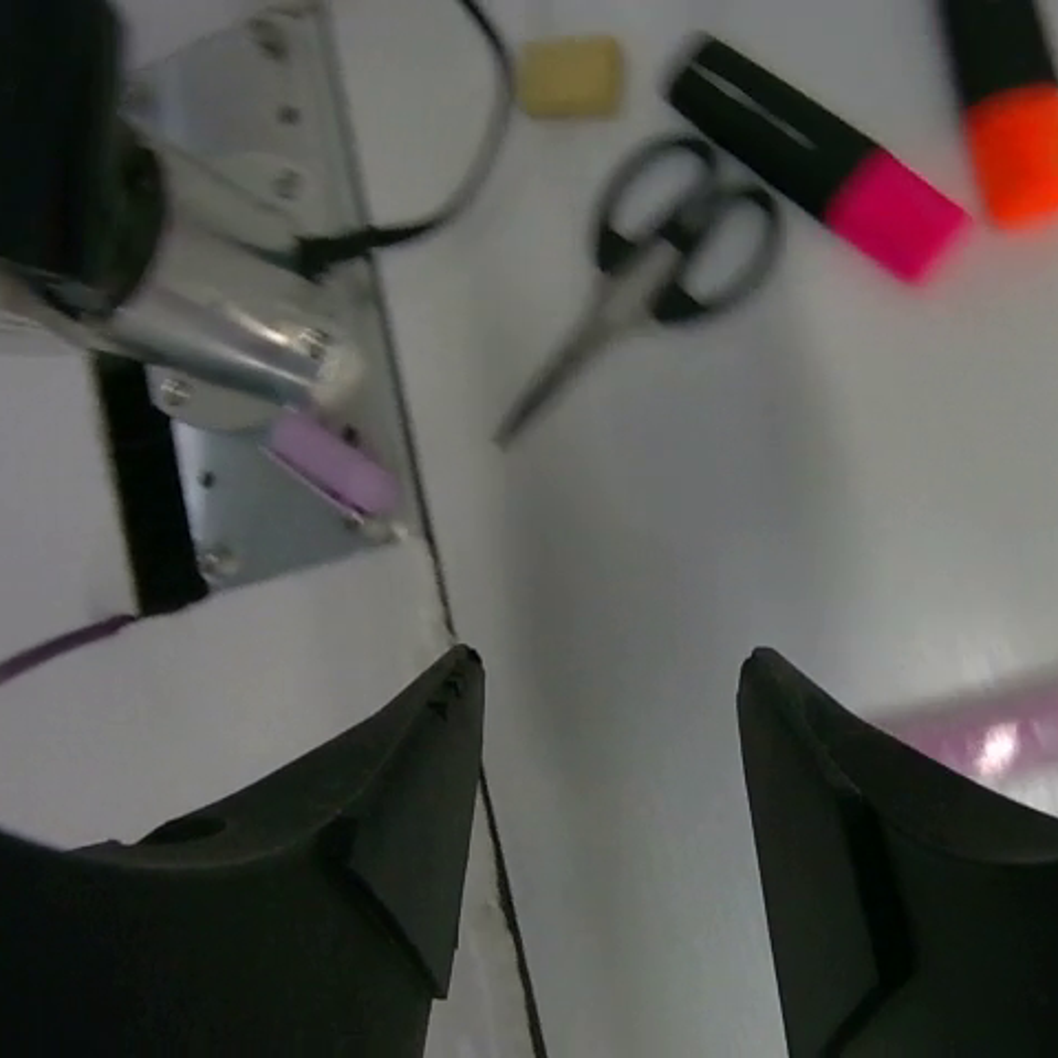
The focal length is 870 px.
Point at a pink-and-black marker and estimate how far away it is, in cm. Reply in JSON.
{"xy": [823, 164], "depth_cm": 25.2}
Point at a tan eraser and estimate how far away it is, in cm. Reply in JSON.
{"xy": [569, 76], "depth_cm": 27.9}
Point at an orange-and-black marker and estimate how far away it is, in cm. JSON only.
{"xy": [1019, 122], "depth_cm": 23.8}
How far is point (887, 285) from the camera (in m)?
0.260
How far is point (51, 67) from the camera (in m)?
0.174
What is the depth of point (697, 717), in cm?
27.0
